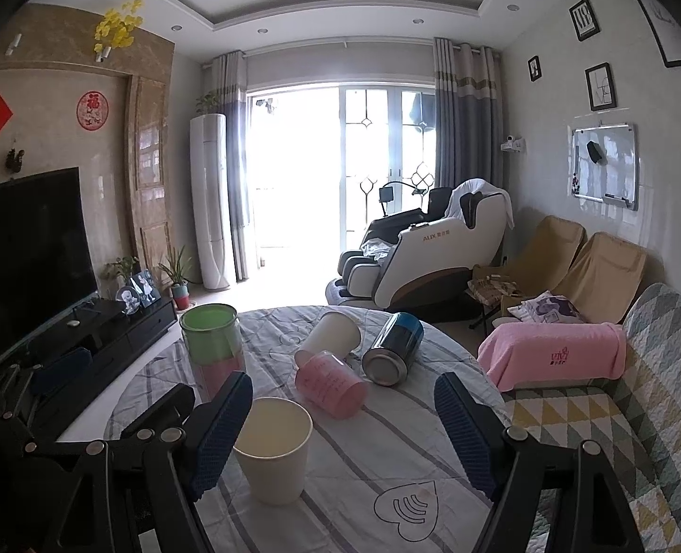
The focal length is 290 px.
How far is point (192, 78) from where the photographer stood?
2.17 meters

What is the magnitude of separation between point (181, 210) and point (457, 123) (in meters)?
2.62

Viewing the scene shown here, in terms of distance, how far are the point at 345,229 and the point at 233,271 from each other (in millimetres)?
1191

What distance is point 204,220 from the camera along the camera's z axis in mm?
2427

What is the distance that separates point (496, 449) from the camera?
2.44 inches

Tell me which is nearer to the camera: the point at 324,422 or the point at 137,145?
the point at 324,422

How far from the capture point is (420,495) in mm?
201

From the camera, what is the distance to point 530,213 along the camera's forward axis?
1.92 meters

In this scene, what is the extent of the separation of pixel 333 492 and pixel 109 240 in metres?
2.17

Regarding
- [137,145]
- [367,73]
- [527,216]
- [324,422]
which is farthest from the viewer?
[367,73]

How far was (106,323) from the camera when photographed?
1399 millimetres

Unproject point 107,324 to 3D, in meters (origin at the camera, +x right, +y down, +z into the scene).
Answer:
(-1.482, 0.268, 1.392)

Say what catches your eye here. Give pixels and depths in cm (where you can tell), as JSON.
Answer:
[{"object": "sofa", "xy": [629, 402]}, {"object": "massage chair", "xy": [431, 256], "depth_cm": 173.0}, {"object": "TV", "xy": [31, 256]}, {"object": "bright balcony door", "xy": [327, 176], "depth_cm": 287.3}]

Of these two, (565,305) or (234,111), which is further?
(234,111)

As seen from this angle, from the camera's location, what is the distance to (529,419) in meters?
0.62

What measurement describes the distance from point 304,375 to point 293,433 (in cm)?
10.6

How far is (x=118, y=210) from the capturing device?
1635 mm

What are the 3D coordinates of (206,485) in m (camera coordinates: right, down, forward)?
(-0.039, 0.058, 0.060)
